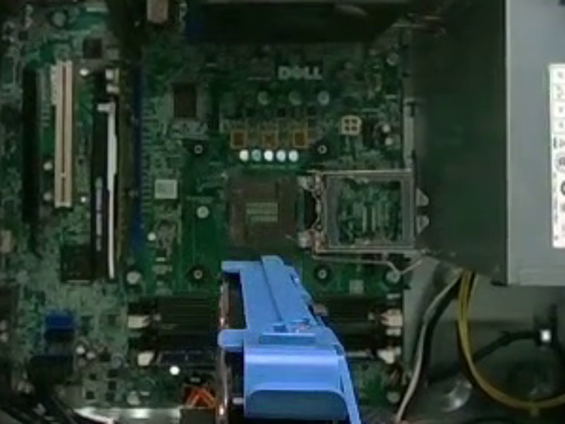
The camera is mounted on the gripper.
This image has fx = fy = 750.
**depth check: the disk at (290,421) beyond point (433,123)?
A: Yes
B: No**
B

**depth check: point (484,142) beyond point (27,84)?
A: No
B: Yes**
A

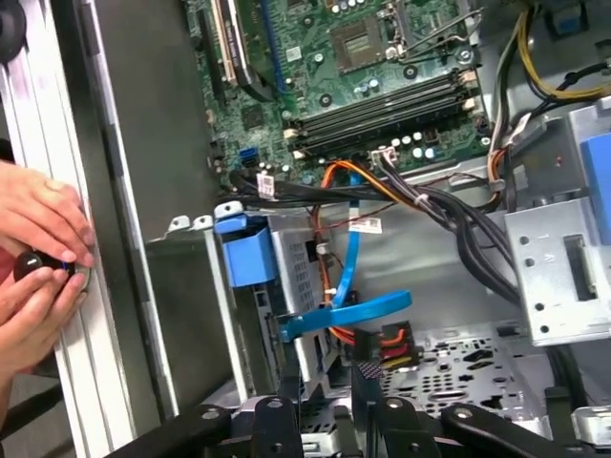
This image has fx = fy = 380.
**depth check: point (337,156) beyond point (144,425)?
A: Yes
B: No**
A

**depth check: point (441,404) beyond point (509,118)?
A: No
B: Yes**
A

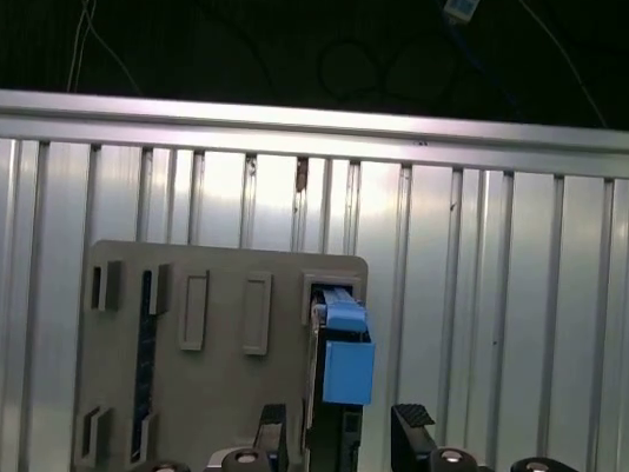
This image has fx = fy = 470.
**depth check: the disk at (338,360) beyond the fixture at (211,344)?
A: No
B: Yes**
A

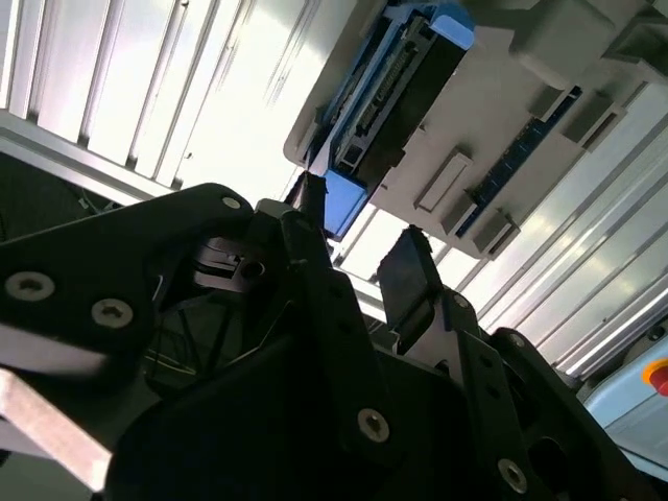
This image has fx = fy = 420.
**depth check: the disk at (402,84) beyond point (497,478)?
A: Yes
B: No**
A

